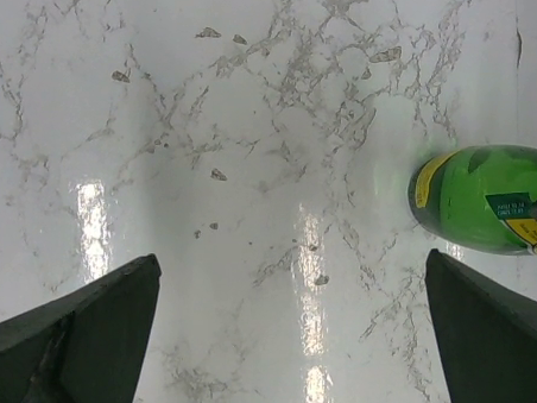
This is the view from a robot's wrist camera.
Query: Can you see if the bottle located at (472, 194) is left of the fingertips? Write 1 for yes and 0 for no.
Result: 0
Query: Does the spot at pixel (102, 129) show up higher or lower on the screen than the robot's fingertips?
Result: higher
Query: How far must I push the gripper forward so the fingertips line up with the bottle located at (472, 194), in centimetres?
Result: 10.2 centimetres
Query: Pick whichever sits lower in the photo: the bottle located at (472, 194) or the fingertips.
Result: the fingertips
